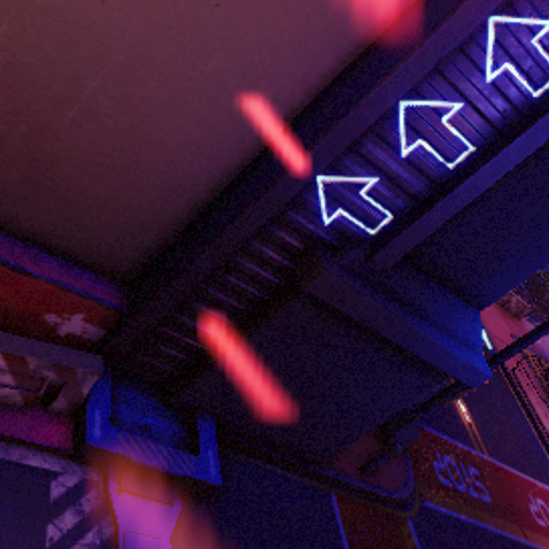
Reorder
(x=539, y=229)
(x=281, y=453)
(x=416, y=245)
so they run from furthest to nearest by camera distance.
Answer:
(x=281, y=453) → (x=539, y=229) → (x=416, y=245)

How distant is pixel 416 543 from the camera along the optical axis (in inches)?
567

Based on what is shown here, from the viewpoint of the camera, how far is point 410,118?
8239 millimetres

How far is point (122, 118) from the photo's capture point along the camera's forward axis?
26.3 ft

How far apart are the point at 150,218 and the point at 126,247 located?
2.10 feet

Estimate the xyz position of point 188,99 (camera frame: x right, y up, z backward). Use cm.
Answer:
(-109, 224, -805)

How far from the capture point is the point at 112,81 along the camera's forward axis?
7648 mm

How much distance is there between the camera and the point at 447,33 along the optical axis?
7.25 meters

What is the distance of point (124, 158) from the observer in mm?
8463

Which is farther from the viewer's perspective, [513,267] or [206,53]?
[513,267]

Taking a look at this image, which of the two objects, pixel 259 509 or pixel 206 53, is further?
pixel 259 509

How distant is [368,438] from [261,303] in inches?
260

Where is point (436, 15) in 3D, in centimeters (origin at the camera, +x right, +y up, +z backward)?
(186, 299, -725)

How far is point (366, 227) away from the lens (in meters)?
9.41

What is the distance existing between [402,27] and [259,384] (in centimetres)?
612

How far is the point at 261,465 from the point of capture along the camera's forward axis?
12.2 meters

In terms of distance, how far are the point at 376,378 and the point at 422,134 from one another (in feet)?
15.5

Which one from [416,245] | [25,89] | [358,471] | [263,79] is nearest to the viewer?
[25,89]

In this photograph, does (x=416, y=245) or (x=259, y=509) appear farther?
(x=259, y=509)

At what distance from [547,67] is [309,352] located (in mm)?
5447

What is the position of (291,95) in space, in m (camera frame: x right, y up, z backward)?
(0.22, 2.36, -8.31)

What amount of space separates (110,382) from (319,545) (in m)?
5.04

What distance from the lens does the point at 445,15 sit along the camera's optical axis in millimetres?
7145
